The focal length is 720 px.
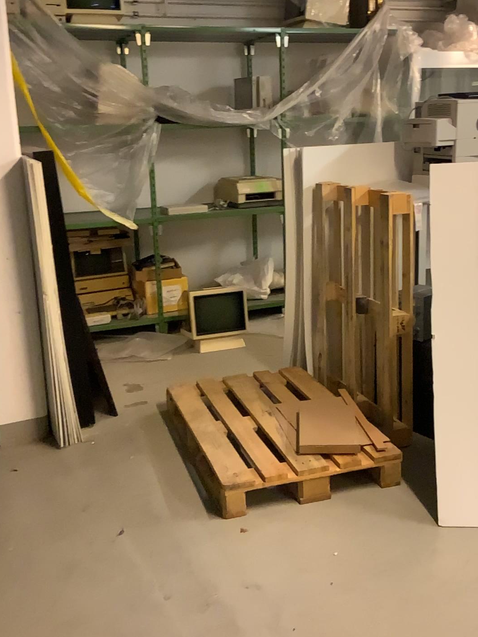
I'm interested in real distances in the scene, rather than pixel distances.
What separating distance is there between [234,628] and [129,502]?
90cm

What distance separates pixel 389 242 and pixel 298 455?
1.16 m

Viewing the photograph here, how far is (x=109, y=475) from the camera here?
3285mm

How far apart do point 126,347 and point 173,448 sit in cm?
158

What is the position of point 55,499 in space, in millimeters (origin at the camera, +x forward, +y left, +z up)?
(3108, 774, -762)

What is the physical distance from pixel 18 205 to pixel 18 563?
63.2 inches

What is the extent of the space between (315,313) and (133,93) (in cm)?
204

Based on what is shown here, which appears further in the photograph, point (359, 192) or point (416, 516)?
point (359, 192)

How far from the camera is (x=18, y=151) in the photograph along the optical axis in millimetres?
3330

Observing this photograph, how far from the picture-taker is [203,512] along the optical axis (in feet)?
9.62

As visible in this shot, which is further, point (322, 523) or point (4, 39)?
point (4, 39)

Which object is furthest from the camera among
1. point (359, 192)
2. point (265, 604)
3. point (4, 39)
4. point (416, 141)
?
point (416, 141)

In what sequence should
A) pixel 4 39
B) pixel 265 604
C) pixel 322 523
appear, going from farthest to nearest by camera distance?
1. pixel 4 39
2. pixel 322 523
3. pixel 265 604

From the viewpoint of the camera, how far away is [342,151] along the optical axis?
392cm

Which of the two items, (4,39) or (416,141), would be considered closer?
(4,39)

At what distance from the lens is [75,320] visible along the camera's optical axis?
3.57m

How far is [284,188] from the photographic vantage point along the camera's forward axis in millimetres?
3971

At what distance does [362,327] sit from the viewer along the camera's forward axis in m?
3.73

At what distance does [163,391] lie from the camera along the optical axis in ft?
13.6

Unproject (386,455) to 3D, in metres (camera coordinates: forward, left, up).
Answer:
(3.10, -0.63, -0.59)

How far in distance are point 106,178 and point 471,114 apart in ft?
8.16

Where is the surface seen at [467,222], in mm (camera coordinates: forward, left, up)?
(2755, -889, 373)

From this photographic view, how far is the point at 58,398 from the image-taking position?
11.7 feet
